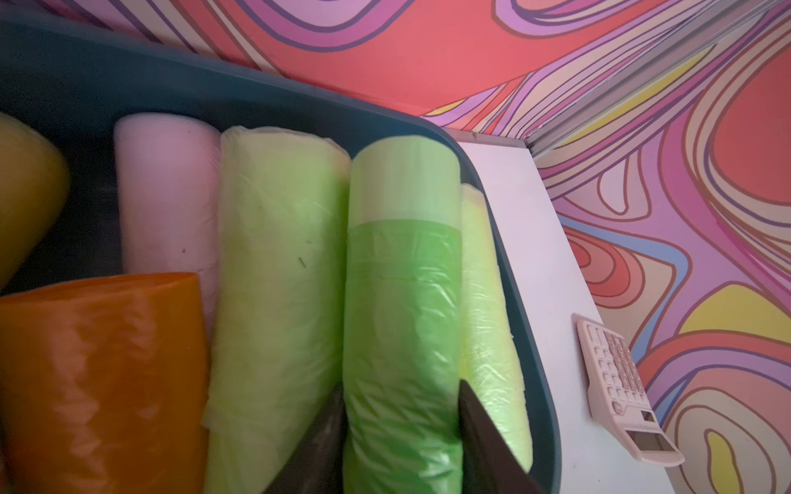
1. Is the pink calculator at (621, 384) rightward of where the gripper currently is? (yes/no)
yes
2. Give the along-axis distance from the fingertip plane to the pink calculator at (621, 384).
166mm
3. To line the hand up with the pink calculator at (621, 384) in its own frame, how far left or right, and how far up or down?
275mm to the right, then 211mm down
